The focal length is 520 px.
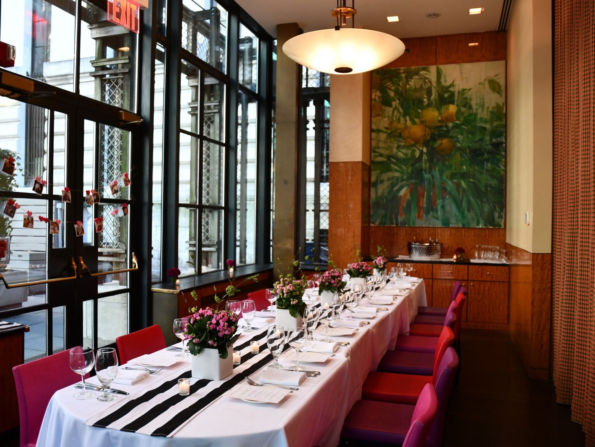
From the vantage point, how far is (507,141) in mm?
8337

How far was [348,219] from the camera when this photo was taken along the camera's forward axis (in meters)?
8.40

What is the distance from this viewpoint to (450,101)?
341 inches

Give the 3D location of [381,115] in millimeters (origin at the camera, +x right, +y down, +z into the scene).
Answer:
(1431, -1855, 8947)

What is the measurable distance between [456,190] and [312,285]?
406 cm

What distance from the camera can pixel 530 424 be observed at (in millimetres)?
4267

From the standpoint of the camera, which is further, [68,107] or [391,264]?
[391,264]

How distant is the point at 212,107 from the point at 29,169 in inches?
137

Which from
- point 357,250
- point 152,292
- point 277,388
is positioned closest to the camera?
point 277,388

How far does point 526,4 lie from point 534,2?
471mm

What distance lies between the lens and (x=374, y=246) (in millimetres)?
9161

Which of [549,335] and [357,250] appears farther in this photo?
[357,250]

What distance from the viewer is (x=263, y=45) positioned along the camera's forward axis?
28.6 feet

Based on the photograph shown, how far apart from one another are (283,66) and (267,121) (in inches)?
39.3

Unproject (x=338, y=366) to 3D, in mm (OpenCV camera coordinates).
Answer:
(225, 786, 2860)

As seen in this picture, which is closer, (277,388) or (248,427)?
(248,427)

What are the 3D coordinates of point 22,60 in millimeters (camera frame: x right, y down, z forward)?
(-2248, -1327, 4182)

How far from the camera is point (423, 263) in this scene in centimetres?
820

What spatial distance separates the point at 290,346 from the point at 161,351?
0.78 metres

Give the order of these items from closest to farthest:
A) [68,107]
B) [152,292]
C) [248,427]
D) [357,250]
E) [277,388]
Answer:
[248,427] < [277,388] < [68,107] < [152,292] < [357,250]

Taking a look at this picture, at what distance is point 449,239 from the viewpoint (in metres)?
8.80

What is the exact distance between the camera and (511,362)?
613 centimetres

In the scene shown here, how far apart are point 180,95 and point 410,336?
385 cm
